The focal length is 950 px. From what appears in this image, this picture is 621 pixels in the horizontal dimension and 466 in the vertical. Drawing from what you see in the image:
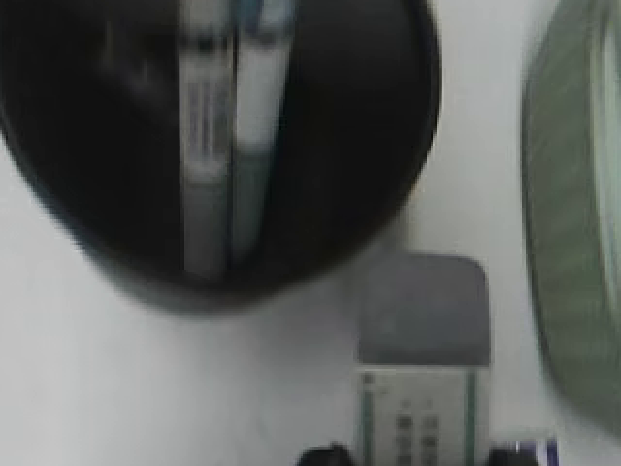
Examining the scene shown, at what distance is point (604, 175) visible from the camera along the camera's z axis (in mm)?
220

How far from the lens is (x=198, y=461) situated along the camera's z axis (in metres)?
0.275

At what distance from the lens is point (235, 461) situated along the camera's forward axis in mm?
276

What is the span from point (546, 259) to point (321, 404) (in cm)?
7.9

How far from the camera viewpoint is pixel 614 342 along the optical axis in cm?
21.6

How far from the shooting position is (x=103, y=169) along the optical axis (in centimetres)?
20.2

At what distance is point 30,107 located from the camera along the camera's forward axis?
0.609 feet

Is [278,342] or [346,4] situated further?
[278,342]

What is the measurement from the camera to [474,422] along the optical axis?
104 millimetres

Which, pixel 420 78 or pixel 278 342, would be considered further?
pixel 278 342

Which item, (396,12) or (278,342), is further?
(278,342)

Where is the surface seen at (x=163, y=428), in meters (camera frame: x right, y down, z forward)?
(-0.041, 0.056, 0.275)

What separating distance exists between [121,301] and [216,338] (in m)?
0.029

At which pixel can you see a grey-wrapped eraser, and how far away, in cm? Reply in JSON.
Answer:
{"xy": [425, 418], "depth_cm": 10.4}

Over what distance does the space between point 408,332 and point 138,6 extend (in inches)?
4.53

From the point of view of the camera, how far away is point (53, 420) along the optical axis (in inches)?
10.67

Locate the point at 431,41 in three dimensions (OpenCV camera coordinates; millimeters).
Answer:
(26, -41, 203)

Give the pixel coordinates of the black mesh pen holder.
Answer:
(88, 202)

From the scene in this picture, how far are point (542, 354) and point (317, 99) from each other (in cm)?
12.6
